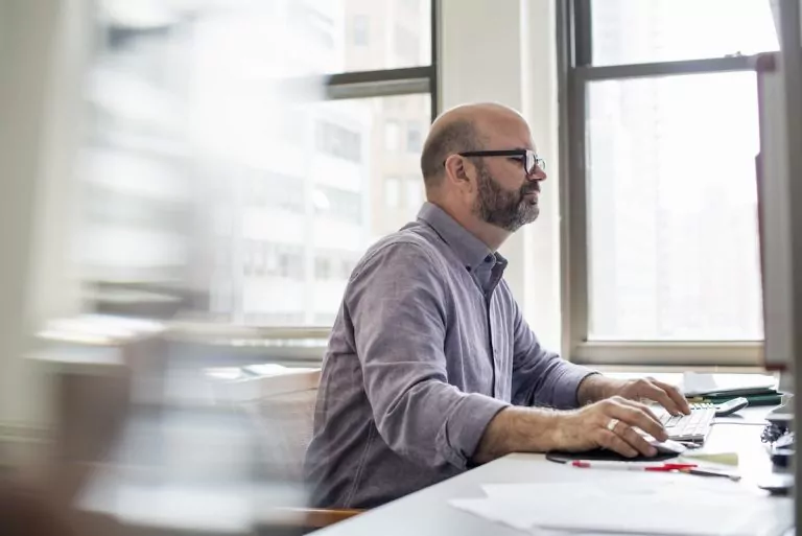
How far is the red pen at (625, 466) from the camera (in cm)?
98.8
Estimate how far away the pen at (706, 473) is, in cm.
93.1
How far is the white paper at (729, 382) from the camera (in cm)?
194.1
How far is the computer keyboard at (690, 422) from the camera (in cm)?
131.3
